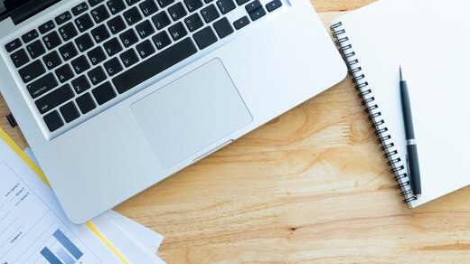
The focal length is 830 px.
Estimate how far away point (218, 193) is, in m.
0.89
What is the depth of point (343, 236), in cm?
89.6
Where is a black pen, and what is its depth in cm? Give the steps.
Pixel: (409, 139)
Edge pixels: (400, 66), (418, 197)
Size in pixels = √((418 - 400)² + (197 - 66)²) = 132 px
Real size ≈ 13.9 cm
Distance = focal length · real size / size in pixels = 830 · 13.9 / 132 = 87.4 cm
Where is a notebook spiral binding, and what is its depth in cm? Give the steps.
Pixel: (372, 110)
Edge pixels: (334, 23), (410, 201)
Size in pixels = √((410 - 334)² + (201 - 23)²) = 194 px
Real size ≈ 20.5 cm
Distance = focal length · real size / size in pixels = 830 · 20.5 / 194 = 87.7 cm
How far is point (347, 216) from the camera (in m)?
0.90
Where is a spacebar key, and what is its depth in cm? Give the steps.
Pixel: (154, 65)
Edge pixels: (115, 87), (193, 44)
Size in pixels = √((193 - 115)² + (87 - 44)²) = 89 px
Real size ≈ 9.1 cm
Distance = focal length · real size / size in pixels = 830 · 9.1 / 89 = 84.9 cm
